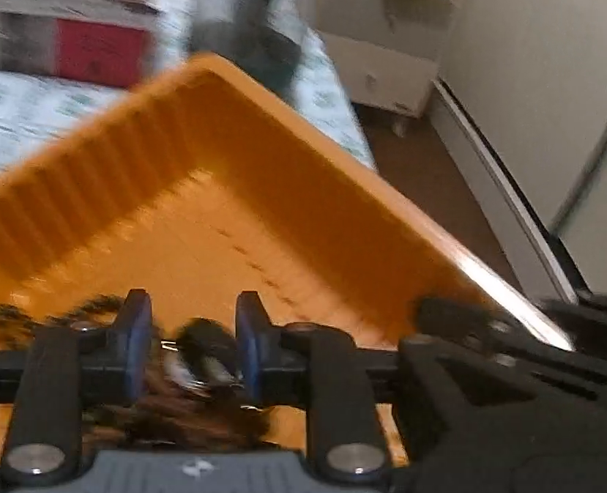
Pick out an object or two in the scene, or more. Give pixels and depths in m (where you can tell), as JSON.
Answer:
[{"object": "tray", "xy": [211, 181], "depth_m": 0.327}, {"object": "dark bracelet", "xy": [204, 354]}]

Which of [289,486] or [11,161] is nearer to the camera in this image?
[289,486]

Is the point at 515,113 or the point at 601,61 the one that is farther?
the point at 515,113

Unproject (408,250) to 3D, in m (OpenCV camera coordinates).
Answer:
(0.046, 0.002, 0.235)

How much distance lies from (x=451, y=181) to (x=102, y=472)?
1647 mm

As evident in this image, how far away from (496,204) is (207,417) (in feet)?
4.549

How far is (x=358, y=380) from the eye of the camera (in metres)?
0.087

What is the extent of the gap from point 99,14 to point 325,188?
0.316 meters

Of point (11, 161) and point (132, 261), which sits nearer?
point (132, 261)

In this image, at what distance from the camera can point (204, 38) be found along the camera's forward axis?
1.571 ft

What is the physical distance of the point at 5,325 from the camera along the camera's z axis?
246 millimetres

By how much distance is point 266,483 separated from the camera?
6.1cm

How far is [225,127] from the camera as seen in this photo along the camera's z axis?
12.04 inches

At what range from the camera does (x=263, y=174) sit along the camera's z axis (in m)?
0.296

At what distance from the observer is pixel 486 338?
0.195 meters

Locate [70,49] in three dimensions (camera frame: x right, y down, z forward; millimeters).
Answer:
(-217, -185, 458)

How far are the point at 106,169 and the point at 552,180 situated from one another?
1.256 m

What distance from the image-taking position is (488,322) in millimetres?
198
